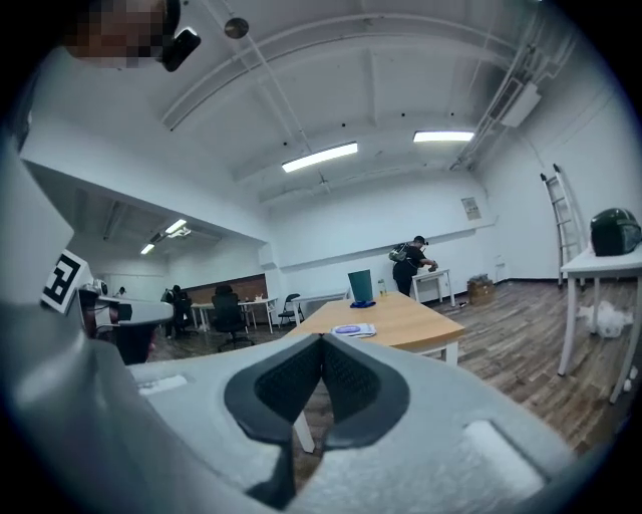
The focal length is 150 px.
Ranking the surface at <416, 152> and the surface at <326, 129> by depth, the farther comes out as the surface at <416, 152>.
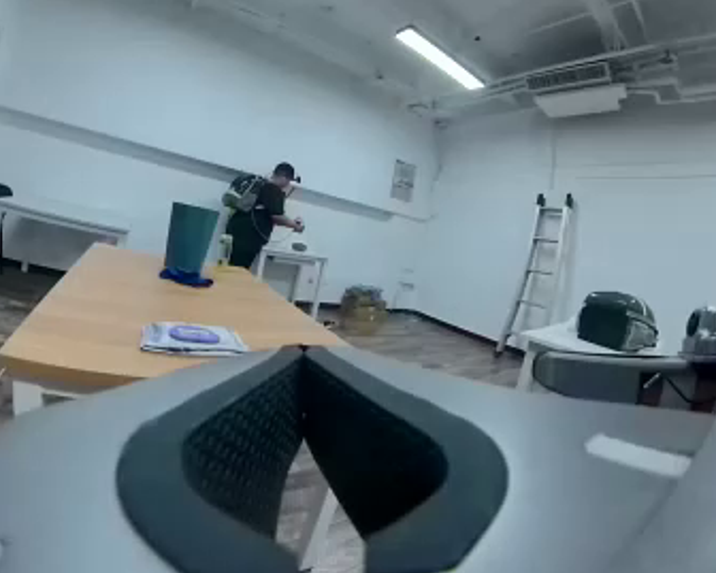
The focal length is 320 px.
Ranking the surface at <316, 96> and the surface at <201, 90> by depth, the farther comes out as the surface at <316, 96>.
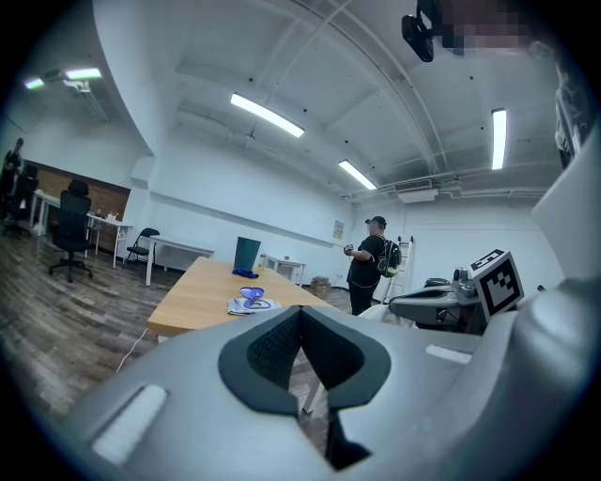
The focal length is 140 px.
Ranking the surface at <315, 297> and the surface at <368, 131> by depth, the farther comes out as the surface at <368, 131>.
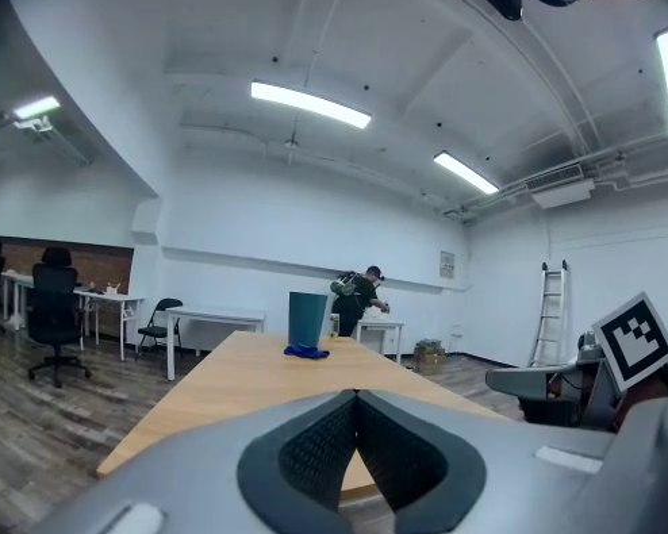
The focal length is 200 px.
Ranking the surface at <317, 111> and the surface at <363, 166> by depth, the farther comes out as the surface at <363, 166>.
